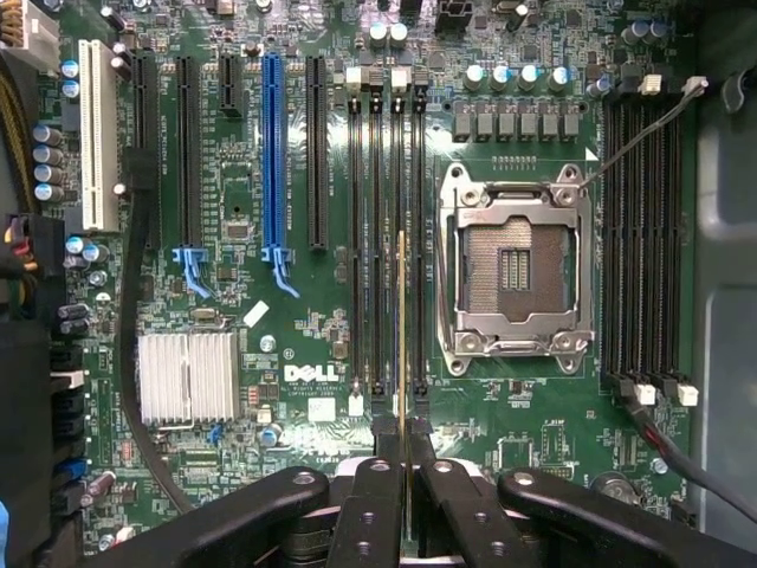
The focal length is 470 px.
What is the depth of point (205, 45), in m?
0.224
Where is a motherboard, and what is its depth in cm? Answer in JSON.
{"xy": [387, 233], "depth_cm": 22.7}
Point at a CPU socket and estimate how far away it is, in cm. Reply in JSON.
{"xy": [511, 239], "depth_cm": 22.7}
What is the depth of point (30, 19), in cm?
20.3
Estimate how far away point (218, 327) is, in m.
0.228
